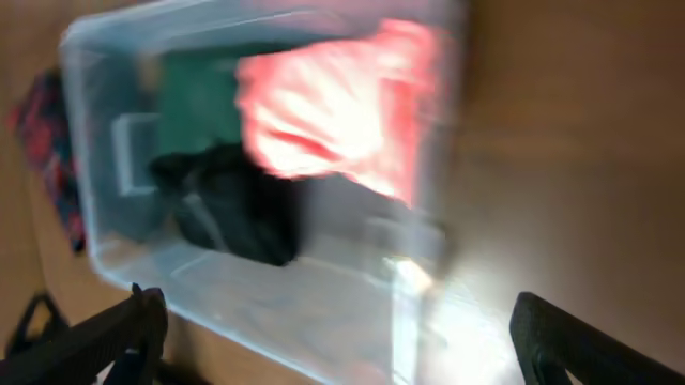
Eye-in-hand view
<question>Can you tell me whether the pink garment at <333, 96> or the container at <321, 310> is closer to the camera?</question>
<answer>Closer: the pink garment</answer>
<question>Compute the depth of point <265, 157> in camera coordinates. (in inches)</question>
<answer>I'd estimate 13.0 inches.</answer>
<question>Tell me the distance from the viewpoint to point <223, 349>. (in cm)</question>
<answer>Depth: 52.7 centimeters.</answer>
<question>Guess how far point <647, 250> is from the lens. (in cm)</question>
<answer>It's 24.8 centimeters away.</answer>
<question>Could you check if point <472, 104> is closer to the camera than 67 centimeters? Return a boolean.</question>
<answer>True</answer>
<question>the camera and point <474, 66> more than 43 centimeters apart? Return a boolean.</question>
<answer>False</answer>
